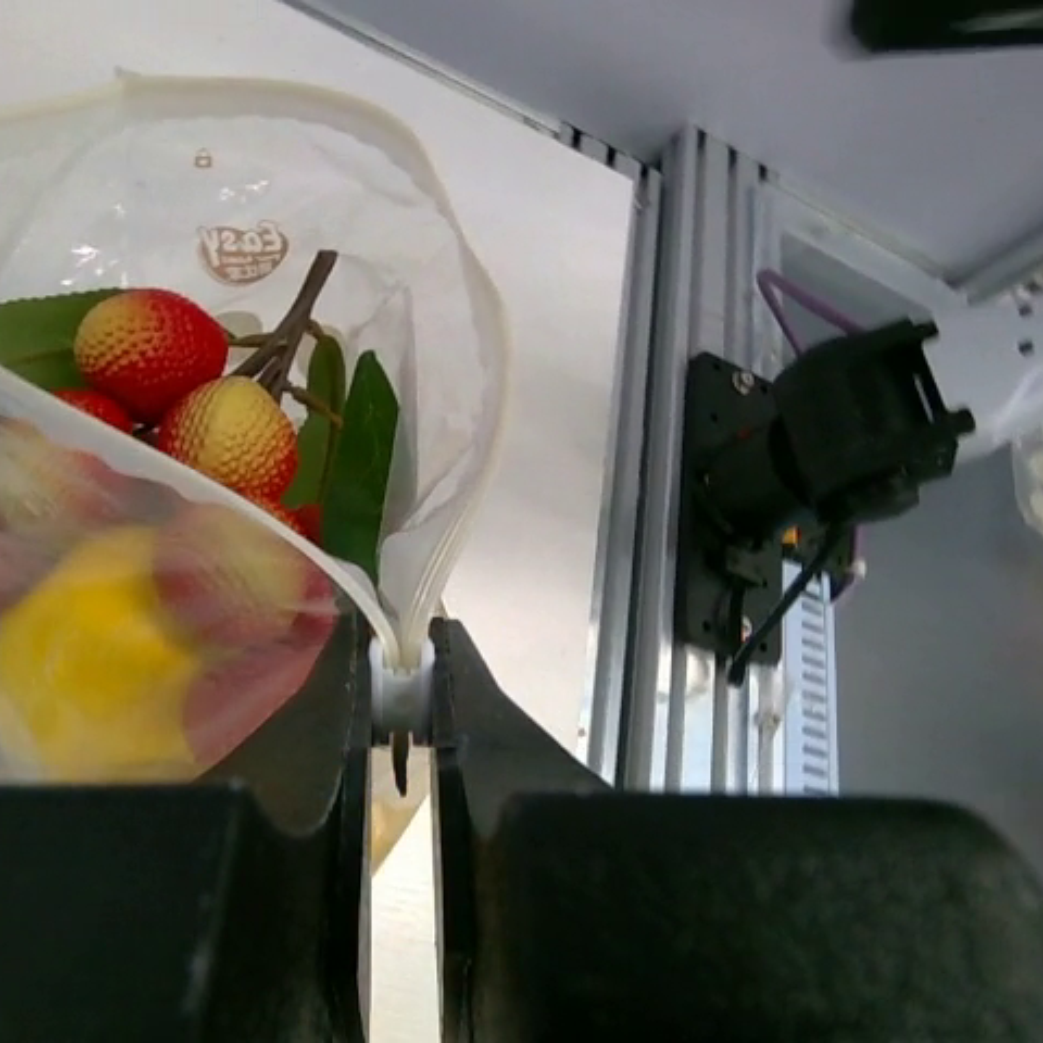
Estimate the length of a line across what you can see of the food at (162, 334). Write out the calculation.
Actual size ≈ 3.2 cm
Edge pixels: (105, 392), (194, 303)
Size in pixels = sqrt((194 - 105)^2 + (392 - 303)^2) = 126 px
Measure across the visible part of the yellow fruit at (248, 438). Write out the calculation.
Actual size ≈ 3.2 cm
Edge pixels: (182, 402), (296, 465)
Size in pixels = sqrt((296 - 182)^2 + (465 - 402)^2) = 130 px
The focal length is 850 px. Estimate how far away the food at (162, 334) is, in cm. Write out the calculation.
Depth = focal length * actual size / size in pixels = 850 * 3.2 / 126 = 21.6 cm
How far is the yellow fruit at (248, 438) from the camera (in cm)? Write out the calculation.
Depth = focal length * actual size / size in pixels = 850 * 3.2 / 130 = 20.9 cm
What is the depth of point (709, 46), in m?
0.585
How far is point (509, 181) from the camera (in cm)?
54.8
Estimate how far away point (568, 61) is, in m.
0.602
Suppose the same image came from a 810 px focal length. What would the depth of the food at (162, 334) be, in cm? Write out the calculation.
Depth = focal length * actual size / size in pixels = 810 * 3.2 / 126 = 20.6 cm
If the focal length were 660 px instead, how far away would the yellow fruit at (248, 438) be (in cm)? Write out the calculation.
Depth = focal length * actual size / size in pixels = 660 * 3.2 / 130 = 16.2 cm
